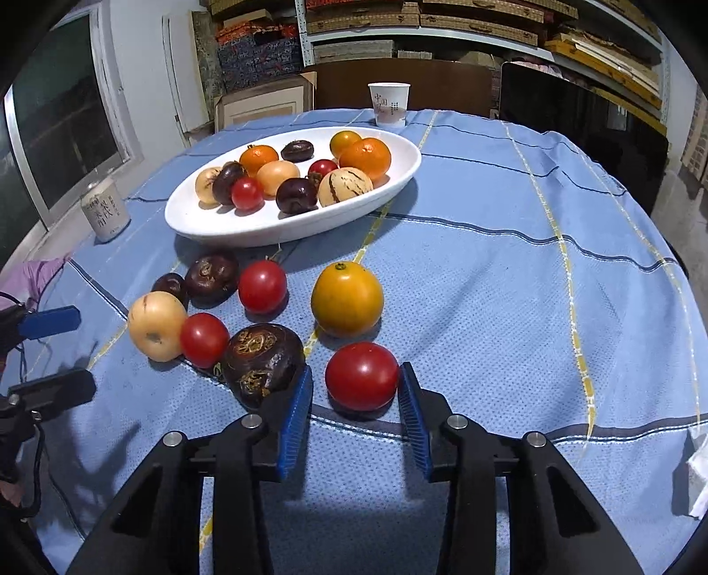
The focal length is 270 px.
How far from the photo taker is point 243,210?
228 millimetres

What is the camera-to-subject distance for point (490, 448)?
6.3 cm

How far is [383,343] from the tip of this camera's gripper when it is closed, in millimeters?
23

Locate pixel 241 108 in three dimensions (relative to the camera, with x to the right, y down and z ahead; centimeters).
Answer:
(-62.7, -106.2, 112.4)

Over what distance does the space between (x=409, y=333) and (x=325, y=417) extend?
6.2cm

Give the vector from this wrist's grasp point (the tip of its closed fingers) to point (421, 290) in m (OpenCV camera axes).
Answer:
(0.039, -0.043, 0.034)

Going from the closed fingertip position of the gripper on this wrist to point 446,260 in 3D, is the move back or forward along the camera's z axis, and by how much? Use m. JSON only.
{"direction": "forward", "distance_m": 0.049}

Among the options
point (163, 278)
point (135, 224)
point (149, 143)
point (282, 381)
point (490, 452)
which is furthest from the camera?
point (149, 143)

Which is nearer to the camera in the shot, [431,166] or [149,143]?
[431,166]

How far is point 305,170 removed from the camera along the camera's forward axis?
0.281 metres

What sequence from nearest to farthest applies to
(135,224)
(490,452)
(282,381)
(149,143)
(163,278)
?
(490,452) → (282,381) → (163,278) → (135,224) → (149,143)

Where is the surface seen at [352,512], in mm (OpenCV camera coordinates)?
(-1, 87, 88)

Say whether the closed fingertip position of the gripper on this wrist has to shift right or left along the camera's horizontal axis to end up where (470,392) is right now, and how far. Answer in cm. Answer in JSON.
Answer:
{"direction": "right", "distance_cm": 5.4}

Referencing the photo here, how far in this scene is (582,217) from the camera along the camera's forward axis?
0.201 m

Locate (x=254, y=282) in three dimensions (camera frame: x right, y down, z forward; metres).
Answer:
(-0.057, -0.011, 0.147)

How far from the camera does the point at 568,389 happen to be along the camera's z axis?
106mm

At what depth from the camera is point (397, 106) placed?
0.376 meters

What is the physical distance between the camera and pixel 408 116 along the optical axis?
1.497 ft

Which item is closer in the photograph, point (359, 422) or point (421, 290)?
point (359, 422)

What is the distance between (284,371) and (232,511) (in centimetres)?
7.3

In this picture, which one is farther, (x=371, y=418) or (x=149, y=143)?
(x=149, y=143)

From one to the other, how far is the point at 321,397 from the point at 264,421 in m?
0.050

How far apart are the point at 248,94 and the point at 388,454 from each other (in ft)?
5.446

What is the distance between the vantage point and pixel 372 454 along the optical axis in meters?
0.105

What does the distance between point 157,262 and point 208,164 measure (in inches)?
5.79

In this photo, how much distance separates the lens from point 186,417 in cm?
11.9

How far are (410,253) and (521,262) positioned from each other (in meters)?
0.084
